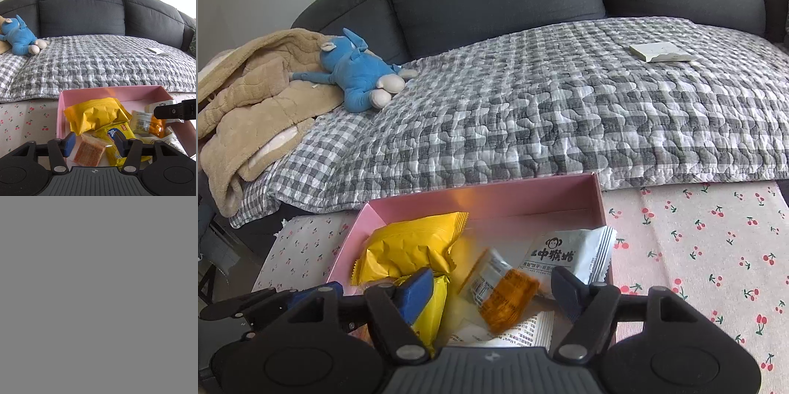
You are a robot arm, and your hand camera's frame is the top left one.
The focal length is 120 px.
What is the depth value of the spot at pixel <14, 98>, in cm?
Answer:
Approximately 25.4 centimeters
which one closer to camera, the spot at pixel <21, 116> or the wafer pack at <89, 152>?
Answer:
The wafer pack at <89, 152>
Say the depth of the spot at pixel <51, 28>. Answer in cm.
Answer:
Approximately 58.8 centimeters
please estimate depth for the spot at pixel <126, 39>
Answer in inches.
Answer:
Approximately 23.9 inches
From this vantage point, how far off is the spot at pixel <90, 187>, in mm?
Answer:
Approximately 46 millimeters
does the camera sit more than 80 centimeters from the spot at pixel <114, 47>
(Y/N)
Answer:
N
